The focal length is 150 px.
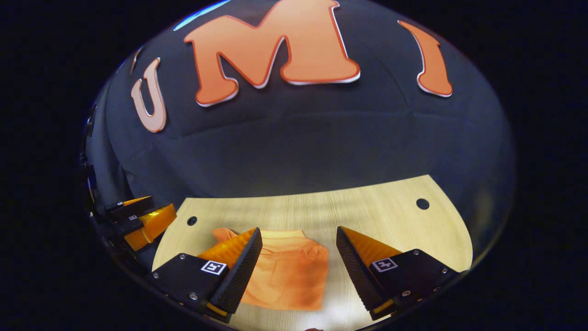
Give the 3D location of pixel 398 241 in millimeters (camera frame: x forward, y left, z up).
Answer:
(264, -265, -210)

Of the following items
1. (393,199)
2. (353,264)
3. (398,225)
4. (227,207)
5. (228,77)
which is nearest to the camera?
(353,264)

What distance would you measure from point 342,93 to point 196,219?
658 millimetres

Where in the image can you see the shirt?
(287, 276)

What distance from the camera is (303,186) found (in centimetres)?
47.4

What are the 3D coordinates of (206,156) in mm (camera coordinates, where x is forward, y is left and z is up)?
(397, 275, 45)

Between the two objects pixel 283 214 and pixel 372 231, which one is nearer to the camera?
pixel 372 231

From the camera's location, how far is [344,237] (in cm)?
11.6

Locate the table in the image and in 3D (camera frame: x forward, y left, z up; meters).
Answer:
(367, 207), at (0.394, -0.221, -0.130)

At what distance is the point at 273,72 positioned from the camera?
0.22m

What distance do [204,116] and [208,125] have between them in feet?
0.10

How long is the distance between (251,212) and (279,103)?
15.37 inches

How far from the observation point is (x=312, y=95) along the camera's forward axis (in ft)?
0.84

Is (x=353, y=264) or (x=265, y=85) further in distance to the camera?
(x=265, y=85)

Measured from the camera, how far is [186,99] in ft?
0.83

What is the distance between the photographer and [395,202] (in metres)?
0.38

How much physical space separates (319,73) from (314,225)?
16.43 inches

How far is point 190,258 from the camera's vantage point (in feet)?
0.20

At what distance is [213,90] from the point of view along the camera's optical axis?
244 millimetres
